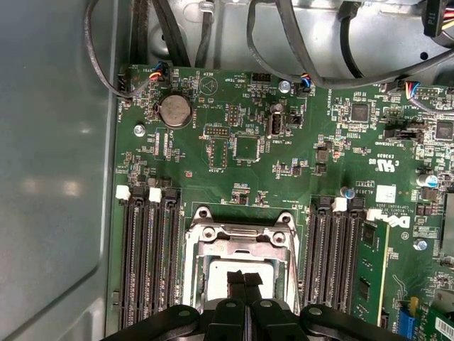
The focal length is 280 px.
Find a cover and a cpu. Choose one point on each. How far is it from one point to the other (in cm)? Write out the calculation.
Cover: at (237, 244), depth ≈ 18.5 cm
Cpu: at (216, 273), depth ≈ 18.4 cm
Gap across the image ≈ 2.4 cm
Depth gap = 18.5 − 18.4 = 0.1 cm
Distance = √(gap across the image² + depth gap²) = √(2.4² + 0.1²) = 2.4 cm
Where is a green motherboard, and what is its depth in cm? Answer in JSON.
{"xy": [240, 149], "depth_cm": 18.9}
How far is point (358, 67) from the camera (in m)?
0.20
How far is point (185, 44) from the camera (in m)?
0.20
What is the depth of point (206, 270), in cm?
18.9
